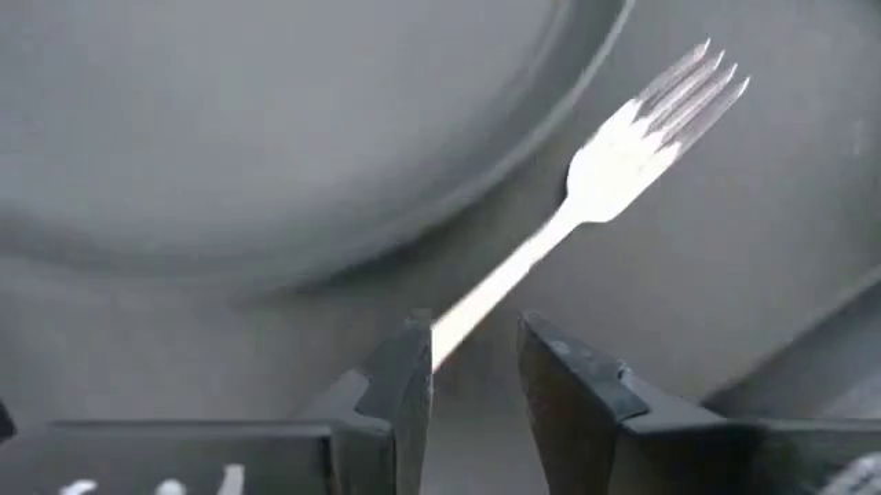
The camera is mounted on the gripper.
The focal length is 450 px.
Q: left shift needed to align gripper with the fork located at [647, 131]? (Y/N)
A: N
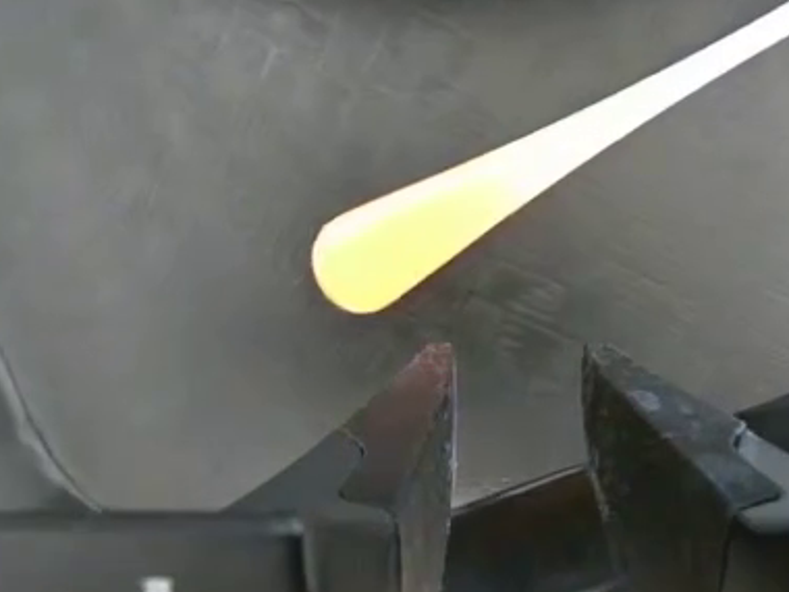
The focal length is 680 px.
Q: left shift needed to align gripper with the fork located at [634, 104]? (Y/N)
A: N
